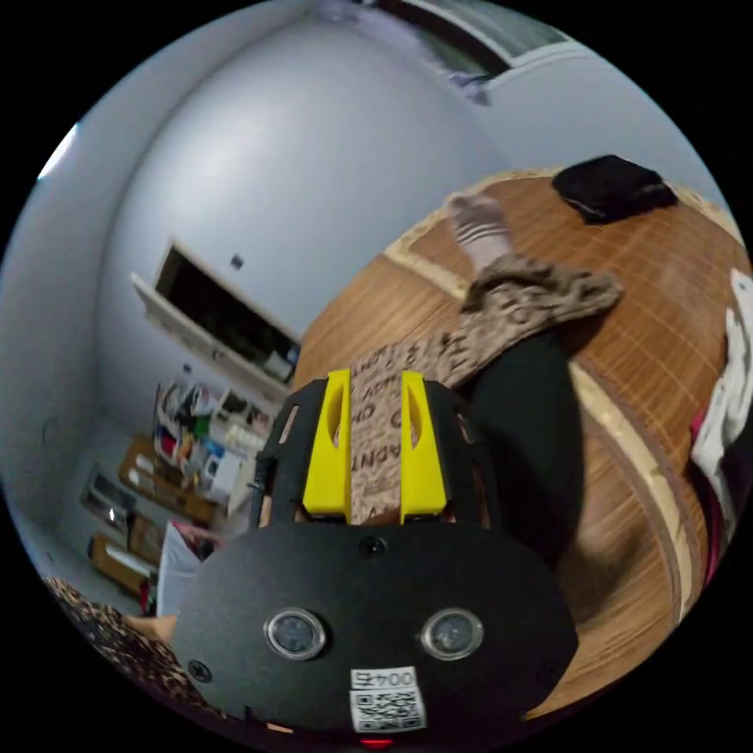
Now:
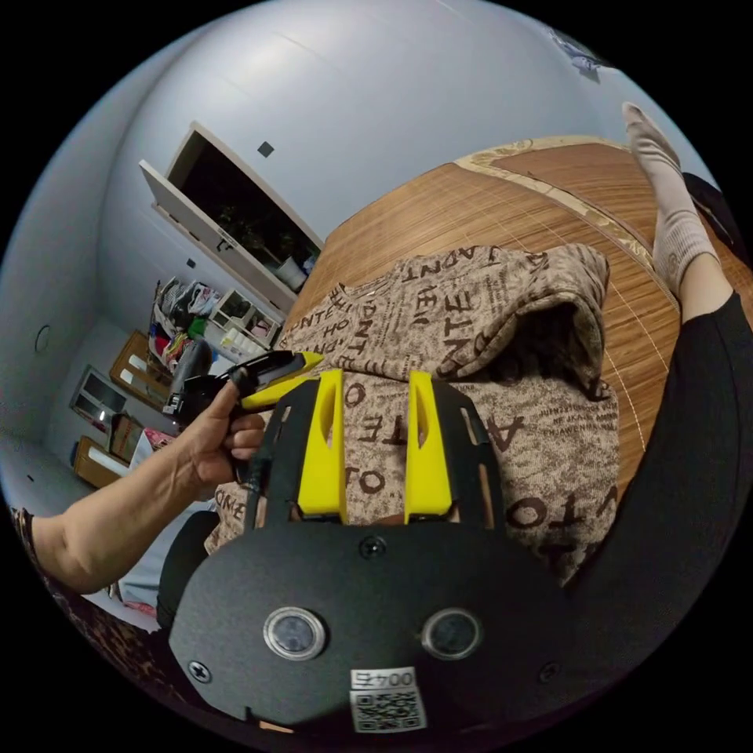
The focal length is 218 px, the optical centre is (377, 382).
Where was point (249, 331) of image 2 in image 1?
[250, 425]
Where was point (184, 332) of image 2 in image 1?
[190, 431]
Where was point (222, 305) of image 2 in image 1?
[221, 404]
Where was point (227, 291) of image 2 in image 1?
[223, 392]
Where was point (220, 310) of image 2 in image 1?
[221, 409]
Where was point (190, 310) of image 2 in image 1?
[192, 412]
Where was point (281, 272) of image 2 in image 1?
[269, 366]
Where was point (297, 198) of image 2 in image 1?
[271, 303]
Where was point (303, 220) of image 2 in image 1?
[280, 321]
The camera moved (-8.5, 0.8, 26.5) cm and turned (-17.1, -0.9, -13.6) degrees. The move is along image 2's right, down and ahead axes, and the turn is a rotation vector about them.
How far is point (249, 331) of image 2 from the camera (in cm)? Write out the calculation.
Same point in image 1: (250, 425)
Lens distortion: too large to triangulate
Estimated depth ≈ 272.9 cm
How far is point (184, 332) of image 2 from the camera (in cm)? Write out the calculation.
Same point in image 1: (190, 431)
Lens distortion: too large to triangulate
Estimated depth ≈ 230.5 cm
